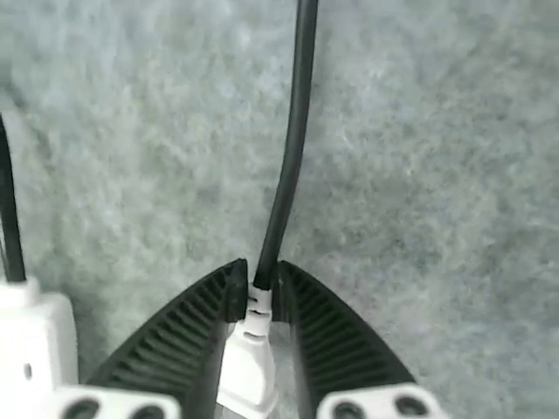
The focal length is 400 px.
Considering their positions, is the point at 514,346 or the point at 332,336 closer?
the point at 332,336

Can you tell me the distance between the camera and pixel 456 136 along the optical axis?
0.137 meters

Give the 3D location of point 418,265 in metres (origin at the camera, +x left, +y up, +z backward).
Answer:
(-0.053, -0.022, -0.147)

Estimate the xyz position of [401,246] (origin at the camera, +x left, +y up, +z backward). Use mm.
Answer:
(-46, -15, -146)

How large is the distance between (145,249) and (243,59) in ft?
0.259

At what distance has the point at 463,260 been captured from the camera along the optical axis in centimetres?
14.5

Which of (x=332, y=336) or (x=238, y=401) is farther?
(x=238, y=401)

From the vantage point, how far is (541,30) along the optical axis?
12.8 centimetres

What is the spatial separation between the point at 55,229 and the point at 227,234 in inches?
2.63

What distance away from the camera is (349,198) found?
5.66 inches

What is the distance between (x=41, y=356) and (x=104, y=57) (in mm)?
107

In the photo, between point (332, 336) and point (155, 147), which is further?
point (155, 147)

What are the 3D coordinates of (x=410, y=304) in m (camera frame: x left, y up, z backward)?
(-0.050, -0.037, -0.149)

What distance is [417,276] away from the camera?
14.7 cm

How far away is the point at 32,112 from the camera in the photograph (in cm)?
14.6

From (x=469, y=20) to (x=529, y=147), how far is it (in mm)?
47

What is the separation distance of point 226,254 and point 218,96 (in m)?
0.058

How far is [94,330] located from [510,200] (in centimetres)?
16.4

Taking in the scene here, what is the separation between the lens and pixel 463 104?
13.5 centimetres

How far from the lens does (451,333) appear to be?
0.150 m

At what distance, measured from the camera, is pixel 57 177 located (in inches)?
5.89
